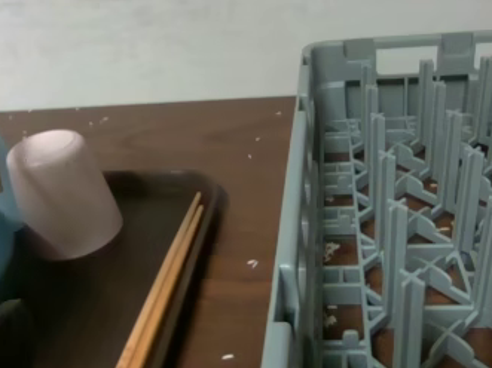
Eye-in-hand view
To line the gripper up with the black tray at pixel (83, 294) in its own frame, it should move 14.5 centimeters left and 15.5 centimeters down.
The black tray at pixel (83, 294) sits 29.1 centimeters from the gripper's fingertips.
